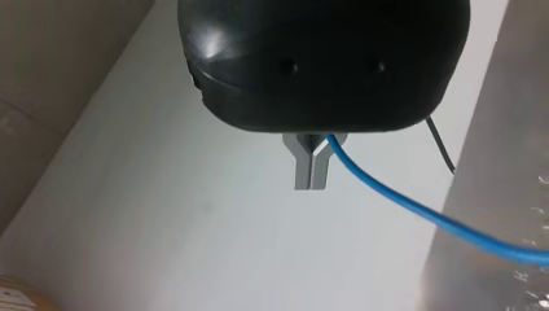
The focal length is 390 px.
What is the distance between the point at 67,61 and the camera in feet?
6.745

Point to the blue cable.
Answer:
[400,201]

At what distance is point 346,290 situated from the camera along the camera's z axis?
0.921 m

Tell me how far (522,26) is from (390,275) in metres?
0.694

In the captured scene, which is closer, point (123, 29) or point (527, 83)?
point (527, 83)

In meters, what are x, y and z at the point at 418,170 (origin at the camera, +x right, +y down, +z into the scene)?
(0.336, 0.006, 0.946)

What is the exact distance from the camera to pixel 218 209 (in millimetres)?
1262

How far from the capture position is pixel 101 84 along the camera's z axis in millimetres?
2168

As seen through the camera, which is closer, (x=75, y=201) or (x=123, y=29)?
(x=75, y=201)

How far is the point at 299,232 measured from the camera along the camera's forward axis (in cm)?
105.7

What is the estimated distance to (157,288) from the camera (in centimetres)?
124.1

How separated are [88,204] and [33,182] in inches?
21.80

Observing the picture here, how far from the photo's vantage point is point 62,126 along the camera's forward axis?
2.066m

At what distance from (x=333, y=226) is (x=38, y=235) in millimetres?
1378

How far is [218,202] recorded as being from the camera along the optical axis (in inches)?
50.19

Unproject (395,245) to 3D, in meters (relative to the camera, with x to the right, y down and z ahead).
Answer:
(0.269, 0.179, 0.910)

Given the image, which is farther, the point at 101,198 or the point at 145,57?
the point at 145,57

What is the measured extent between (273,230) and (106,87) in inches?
58.49
